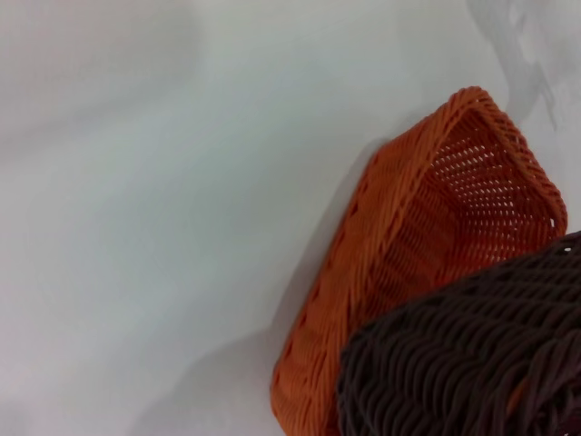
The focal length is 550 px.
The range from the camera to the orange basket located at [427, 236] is 490 millimetres.
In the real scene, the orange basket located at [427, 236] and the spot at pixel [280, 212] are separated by 159 millimetres, point to point.
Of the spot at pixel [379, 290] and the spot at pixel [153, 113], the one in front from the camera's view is the spot at pixel [153, 113].
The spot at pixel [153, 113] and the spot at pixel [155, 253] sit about 86 millimetres from each other.
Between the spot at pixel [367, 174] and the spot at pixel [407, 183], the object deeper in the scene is the spot at pixel [367, 174].
